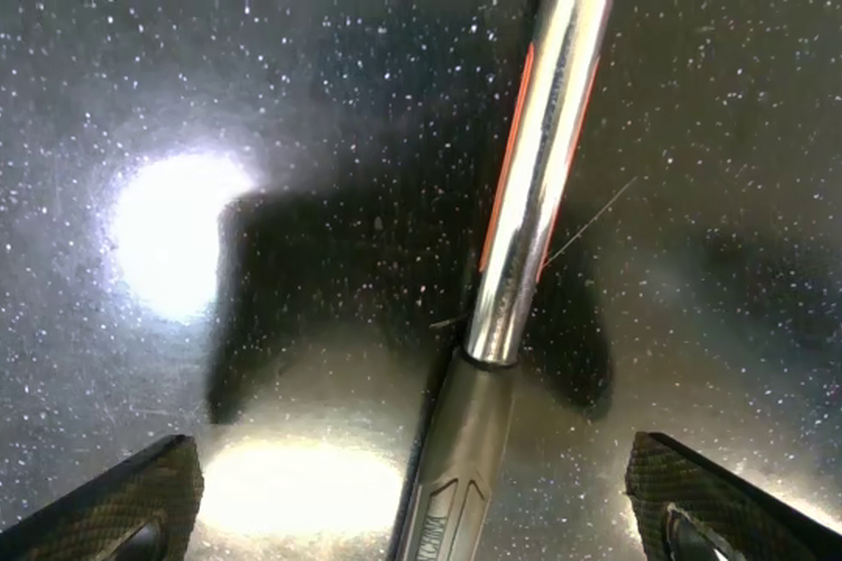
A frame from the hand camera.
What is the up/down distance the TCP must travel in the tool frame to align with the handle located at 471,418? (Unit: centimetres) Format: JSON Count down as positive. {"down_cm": -1.0}
